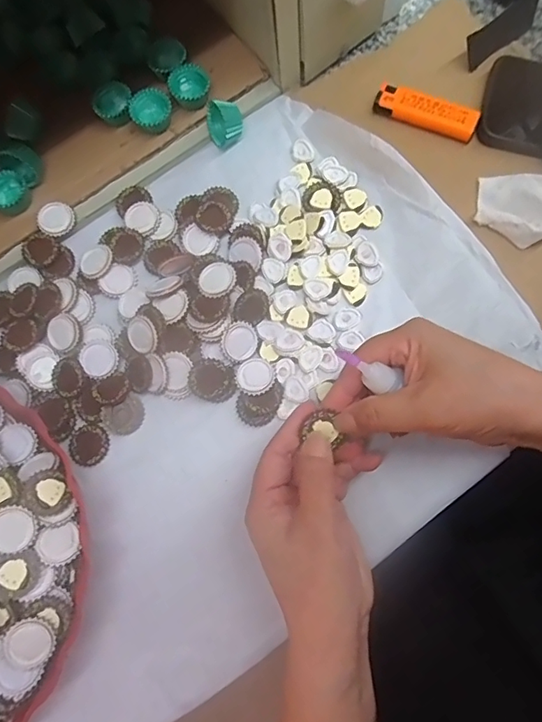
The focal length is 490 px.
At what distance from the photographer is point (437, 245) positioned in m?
0.352

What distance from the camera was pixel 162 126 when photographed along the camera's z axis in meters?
0.391

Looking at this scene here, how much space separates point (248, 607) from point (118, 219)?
29.8 centimetres

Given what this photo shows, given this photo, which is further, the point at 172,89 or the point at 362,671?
the point at 172,89

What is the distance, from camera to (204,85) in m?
0.389

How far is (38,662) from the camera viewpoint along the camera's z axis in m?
0.286

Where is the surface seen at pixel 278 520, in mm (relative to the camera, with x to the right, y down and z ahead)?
(4, 90, 274)

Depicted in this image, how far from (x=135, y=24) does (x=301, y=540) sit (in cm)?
41.6

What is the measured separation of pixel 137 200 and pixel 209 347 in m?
0.140

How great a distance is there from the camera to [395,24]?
16.78 inches

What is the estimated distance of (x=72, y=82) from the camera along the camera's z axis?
39.9 centimetres

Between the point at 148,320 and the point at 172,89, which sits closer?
the point at 148,320

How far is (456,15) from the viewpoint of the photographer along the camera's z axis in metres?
0.406

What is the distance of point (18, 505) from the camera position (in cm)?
29.6

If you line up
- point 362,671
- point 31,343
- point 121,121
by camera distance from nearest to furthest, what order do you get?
point 362,671 < point 31,343 < point 121,121

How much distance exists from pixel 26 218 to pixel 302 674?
0.367m

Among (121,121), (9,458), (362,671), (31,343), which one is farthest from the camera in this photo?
(121,121)

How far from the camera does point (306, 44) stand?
0.378m

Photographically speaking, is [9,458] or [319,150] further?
[319,150]

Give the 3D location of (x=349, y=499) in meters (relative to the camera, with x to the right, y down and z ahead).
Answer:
(0.052, 0.091, 0.322)

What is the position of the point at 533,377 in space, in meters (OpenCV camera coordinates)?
(0.141, 0.009, 0.263)

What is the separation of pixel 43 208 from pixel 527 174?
37.2cm

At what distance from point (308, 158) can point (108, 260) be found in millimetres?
172
